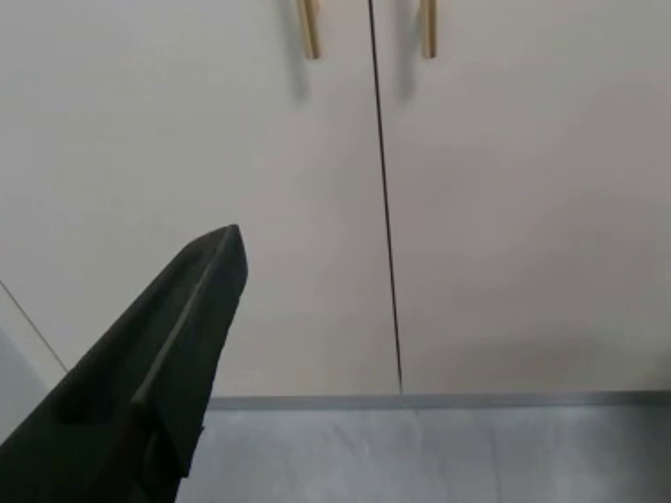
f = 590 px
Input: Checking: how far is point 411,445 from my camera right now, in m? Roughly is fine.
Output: I'd estimate 0.84 m.
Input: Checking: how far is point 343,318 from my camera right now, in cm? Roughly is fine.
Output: It's roughly 66 cm from the lens.
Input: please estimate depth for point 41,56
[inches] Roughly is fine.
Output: Around 18 in.
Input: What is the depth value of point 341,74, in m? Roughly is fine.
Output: About 0.45 m from the camera.
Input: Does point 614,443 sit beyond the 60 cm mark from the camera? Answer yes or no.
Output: Yes
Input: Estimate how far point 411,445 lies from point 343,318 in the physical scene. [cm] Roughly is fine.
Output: They're about 30 cm apart.
